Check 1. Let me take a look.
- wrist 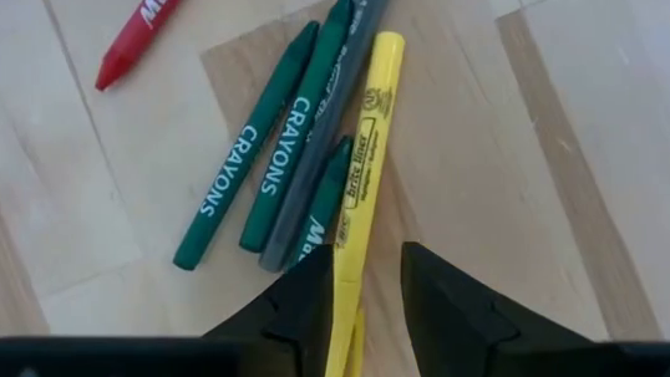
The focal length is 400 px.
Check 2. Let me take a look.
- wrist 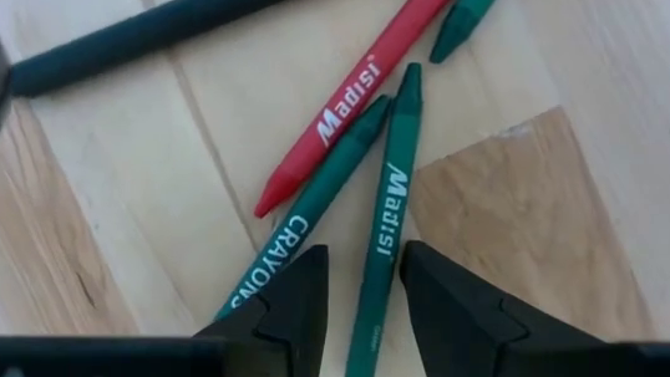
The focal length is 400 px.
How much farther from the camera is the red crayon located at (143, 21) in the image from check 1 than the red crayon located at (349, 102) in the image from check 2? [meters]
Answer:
0.04 meters
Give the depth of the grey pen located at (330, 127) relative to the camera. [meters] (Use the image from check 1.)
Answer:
0.13 meters
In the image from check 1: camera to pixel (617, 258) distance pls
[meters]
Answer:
0.13 meters
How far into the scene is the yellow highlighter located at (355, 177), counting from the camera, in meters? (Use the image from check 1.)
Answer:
0.12 meters
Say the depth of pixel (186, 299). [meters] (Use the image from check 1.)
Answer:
0.14 meters
